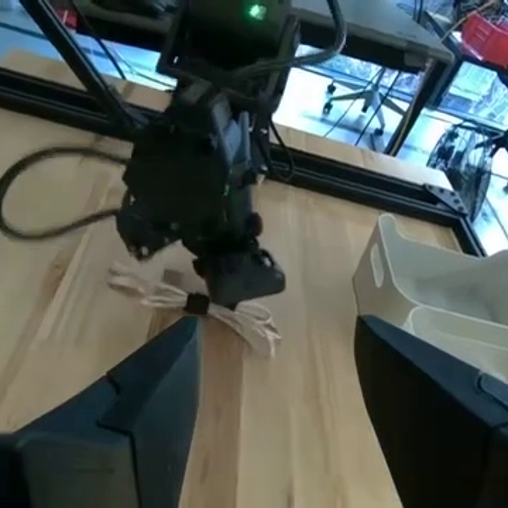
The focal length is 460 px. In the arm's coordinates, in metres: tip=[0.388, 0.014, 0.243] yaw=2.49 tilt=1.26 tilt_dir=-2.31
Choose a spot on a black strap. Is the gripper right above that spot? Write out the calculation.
Black strap: pixel (196, 301)
Spot straight below the gripper: below the picture
Gap right in the picture ≈ 0.005 m
Gap up in the picture ≈ 0.237 m
Picture right, in the arm's axes = (cos(yaw), sin(yaw)) = (cos(2.49), sin(2.49)) = (-0.795, 0.606)
Picture up, in the arm's axes = (-sin(yaw), cos(yaw)) = (-0.606, -0.795)
Move = gap right * picture right + gap up * picture up = 0.005 * (-0.795, 0.606) + 0.237 * (-0.606, -0.795) = (-0.148, -0.185) m
Target = tip + move = (0.388, 0.014) + (-0.148, -0.185) = (0.240, -0.171) m
Distance to move = sqrt((-0.148)^2 + (-0.185)^2) = 0.237 m
Lined up (within 0.02 m)? 0.237 >= 0.02, so no
